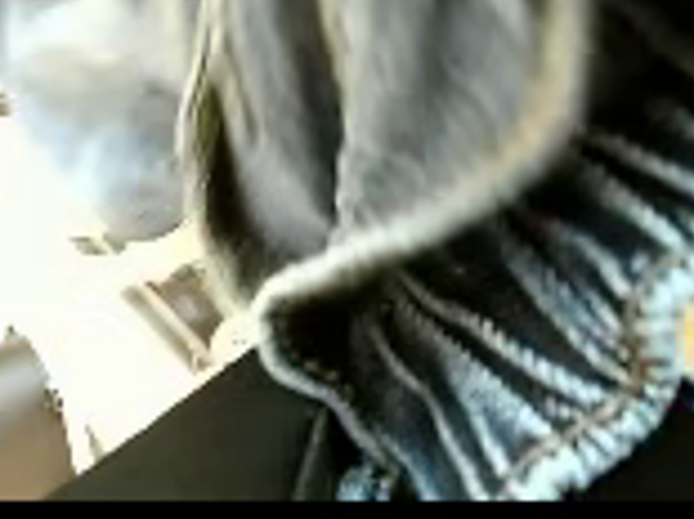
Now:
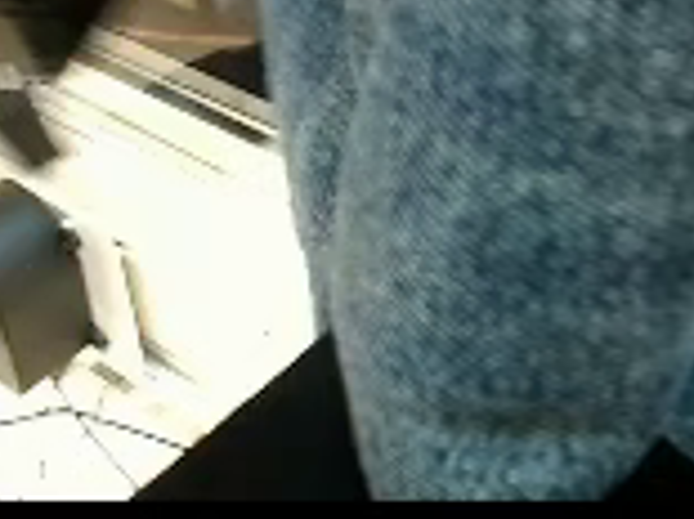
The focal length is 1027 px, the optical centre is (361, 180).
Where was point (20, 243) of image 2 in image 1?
[10, 386]
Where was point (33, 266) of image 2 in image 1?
[18, 408]
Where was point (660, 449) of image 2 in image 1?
on the gripper
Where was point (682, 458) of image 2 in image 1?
on the gripper
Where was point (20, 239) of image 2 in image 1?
[11, 382]
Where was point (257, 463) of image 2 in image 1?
on the gripper
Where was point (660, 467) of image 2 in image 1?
on the gripper
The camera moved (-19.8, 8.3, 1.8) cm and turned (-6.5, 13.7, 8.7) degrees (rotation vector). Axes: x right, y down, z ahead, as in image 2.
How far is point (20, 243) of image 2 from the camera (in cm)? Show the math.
Same point in image 1: (10, 386)
Lens distortion: small
Corrected for the turn = (10, 386) rotated by (6.5, -13.7, -8.7) degrees = (-251, 359)
Parallax in x = -251 - 20 = -271 px
Pixels from centre = -251 - 361 = -612 px
Depth = (focal length * move right - pixels from centre * move ahead) / parallax = (1027 * (-19.8) - (-612) * 1.8) / (-271) = (-20334.6 - (-1101.6)) / (-271) = -19233 / (-271) = 71.0 cm
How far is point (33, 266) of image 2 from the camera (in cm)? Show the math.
Same point in image 1: (18, 408)
Lens distortion: small
Corrected for the turn = (18, 408) rotated by (6.5, -13.7, -8.7) degrees = (-237, 380)
Parallax in x = -237 - 33 = -270 px
Pixels from centre = -237 - 361 = -598 px
Depth = (focal length * move right - pixels from centre * move ahead) / parallax = (1027 * (-19.8) - (-598) * 1.8) / (-270) = (-20334.6 - (-1076.4)) / (-270) = -19258.2 / (-270) = 71.3 cm
